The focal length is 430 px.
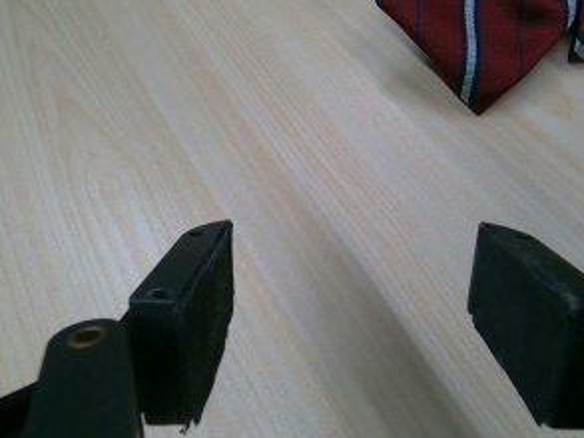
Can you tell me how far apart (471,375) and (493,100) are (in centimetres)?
10.2

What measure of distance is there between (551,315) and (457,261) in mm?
83

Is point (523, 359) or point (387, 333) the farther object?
point (387, 333)

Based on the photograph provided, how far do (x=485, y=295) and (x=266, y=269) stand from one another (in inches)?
3.48

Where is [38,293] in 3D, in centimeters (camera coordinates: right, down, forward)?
(-10.2, 3.0, 17.9)

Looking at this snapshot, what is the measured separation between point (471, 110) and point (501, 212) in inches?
1.72

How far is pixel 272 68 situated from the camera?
0.636ft

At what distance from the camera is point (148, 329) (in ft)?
0.227

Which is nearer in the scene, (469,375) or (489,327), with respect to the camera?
(489,327)

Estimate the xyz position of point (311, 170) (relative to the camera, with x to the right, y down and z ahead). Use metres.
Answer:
(0.008, -0.020, 0.174)

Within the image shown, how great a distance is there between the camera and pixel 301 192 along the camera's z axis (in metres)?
0.172

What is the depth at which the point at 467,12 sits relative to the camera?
0.157m

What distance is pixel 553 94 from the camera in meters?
0.165

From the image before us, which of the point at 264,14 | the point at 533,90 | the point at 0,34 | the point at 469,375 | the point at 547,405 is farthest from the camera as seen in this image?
the point at 0,34

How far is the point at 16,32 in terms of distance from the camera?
23.2 centimetres

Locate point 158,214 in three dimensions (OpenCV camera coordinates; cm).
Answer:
(-5.5, -0.2, 18.1)

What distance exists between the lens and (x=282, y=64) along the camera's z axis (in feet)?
0.634

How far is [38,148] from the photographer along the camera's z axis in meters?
0.204

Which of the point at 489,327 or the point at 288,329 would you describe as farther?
the point at 288,329

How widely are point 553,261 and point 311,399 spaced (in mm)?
96

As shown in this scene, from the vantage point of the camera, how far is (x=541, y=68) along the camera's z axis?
170 millimetres

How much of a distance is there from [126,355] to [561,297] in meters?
0.068

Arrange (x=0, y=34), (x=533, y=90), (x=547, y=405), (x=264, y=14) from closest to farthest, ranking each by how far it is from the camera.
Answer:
(x=547, y=405)
(x=533, y=90)
(x=264, y=14)
(x=0, y=34)
